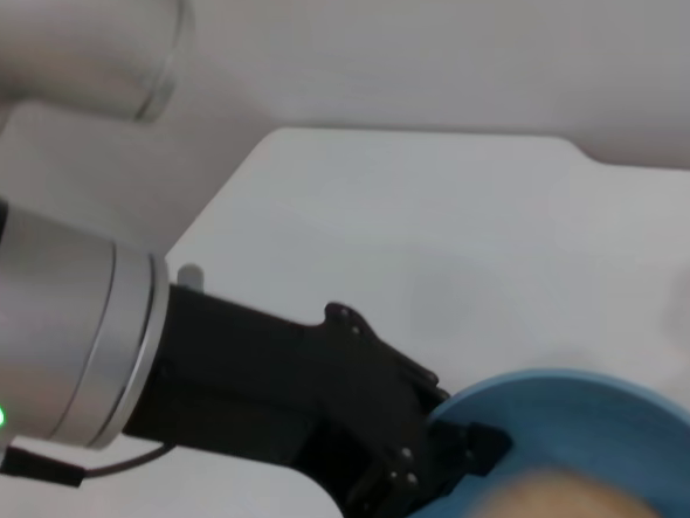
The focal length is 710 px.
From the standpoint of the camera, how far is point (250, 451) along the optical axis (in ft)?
0.846

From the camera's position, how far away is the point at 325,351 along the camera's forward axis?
27.0cm

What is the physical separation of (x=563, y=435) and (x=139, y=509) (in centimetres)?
33.0

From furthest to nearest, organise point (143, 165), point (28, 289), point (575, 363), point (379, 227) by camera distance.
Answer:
1. point (143, 165)
2. point (379, 227)
3. point (575, 363)
4. point (28, 289)

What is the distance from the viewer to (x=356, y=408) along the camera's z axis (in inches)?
10.29

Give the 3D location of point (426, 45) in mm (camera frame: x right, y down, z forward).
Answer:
(62, -164, 543)

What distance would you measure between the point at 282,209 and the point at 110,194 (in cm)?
51.5

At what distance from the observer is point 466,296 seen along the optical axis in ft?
1.627

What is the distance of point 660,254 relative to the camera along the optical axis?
0.439m

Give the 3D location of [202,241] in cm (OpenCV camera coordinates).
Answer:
(-14.0, -1.7, 70.0)

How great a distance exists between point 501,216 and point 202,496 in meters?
0.292

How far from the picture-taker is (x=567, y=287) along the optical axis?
45.9 centimetres

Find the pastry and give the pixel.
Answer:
(556, 505)

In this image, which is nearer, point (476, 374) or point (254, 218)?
point (476, 374)

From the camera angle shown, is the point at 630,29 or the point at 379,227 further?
the point at 379,227

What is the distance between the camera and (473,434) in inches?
11.81

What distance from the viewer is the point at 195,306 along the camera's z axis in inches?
9.77

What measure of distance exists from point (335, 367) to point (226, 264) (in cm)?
39.8
